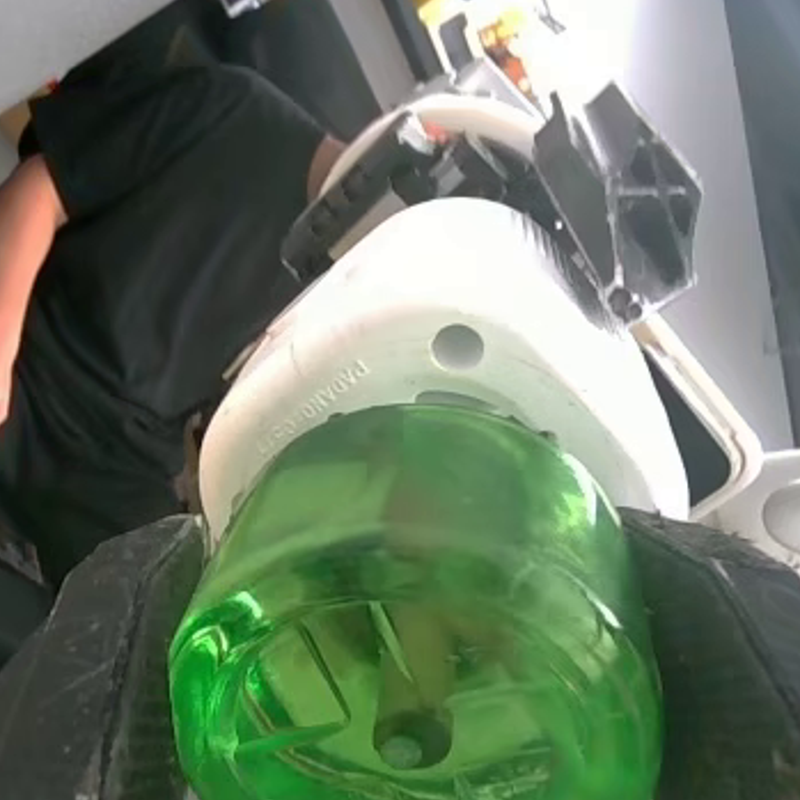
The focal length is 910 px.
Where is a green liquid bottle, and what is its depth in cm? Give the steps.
Position in the image: (418, 693)
Endpoints: (170, 655), (649, 655)
Size in the image = 649 - 170 = 479 px
Actual size: about 3.9 cm
Depth = focal length * actual size / size in the image = 910 * 3.9 / 479 = 7.4 cm
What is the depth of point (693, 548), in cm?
8.0
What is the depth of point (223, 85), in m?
0.982
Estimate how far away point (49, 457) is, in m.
1.011
